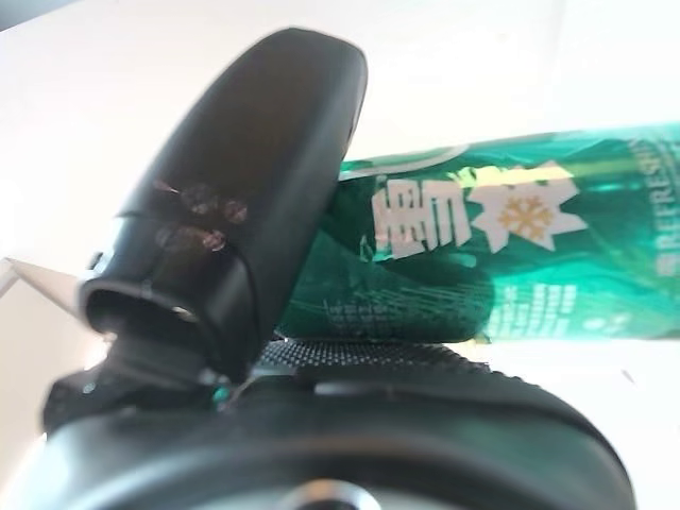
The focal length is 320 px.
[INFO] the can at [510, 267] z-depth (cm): 7.2
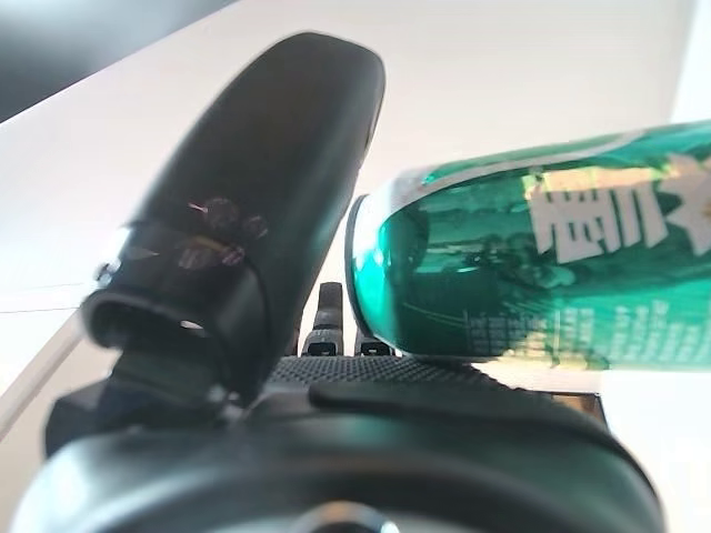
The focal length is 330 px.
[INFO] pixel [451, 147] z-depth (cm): 27.2
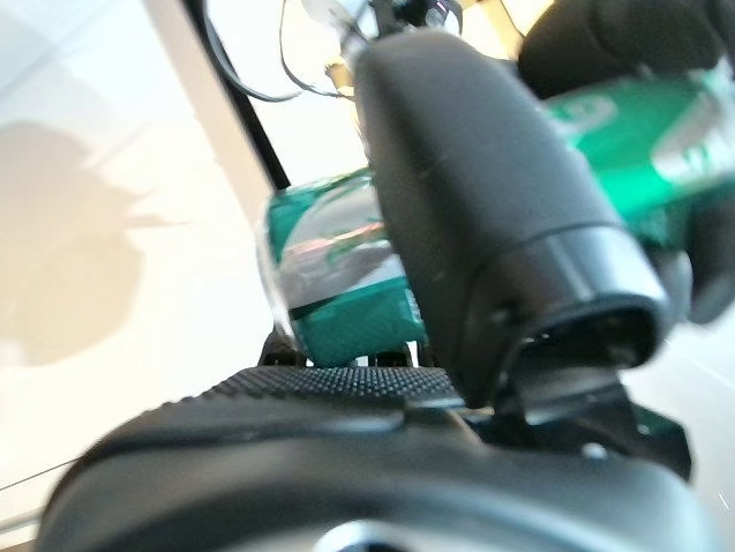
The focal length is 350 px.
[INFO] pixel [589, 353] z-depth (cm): 5.5
